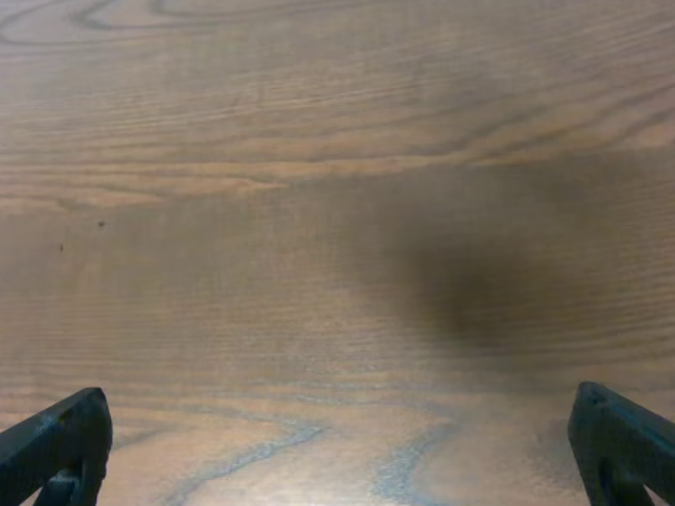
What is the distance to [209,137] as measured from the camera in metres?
0.398

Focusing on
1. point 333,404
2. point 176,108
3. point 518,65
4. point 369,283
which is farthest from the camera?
point 176,108

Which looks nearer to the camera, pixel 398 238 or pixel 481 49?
pixel 398 238

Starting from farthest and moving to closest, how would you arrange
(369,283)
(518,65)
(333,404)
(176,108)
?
(176,108), (518,65), (369,283), (333,404)

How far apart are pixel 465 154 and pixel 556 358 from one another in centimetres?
15.7

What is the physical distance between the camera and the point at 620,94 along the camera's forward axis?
0.347m

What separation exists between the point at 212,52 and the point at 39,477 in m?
0.434

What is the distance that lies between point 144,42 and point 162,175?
16.6 centimetres

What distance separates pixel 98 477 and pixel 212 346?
0.238 meters

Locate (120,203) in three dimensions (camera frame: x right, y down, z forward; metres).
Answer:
(-0.180, -0.041, 0.387)

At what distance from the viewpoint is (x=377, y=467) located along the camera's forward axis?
278 mm

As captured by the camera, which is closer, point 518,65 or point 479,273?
point 479,273

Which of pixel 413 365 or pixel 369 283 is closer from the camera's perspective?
pixel 413 365

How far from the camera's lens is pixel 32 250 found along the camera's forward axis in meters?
0.385

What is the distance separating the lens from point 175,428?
12.09 inches

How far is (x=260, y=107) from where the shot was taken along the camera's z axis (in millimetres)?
401

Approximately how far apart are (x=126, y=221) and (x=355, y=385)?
229 mm

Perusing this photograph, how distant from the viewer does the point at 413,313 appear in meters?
0.310

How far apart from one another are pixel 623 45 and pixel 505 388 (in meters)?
0.285

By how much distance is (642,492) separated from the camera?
82 millimetres

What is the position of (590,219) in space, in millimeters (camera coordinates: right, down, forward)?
(171, -22, 314)

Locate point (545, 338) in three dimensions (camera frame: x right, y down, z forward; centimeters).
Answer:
(13.0, 5.3, 29.0)

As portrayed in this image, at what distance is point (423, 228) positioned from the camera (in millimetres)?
333
